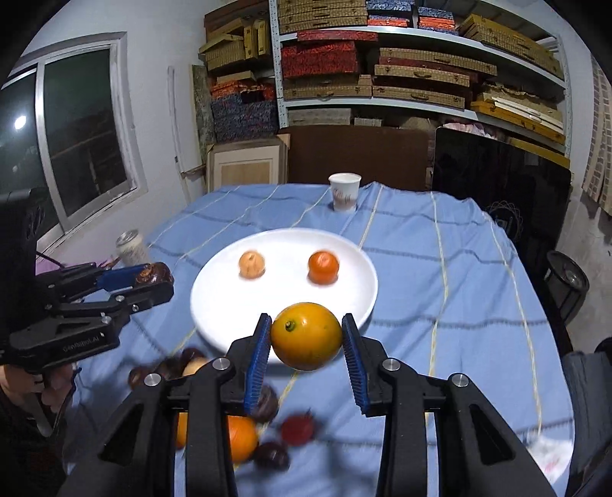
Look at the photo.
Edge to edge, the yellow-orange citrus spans 3.5 centimetres.
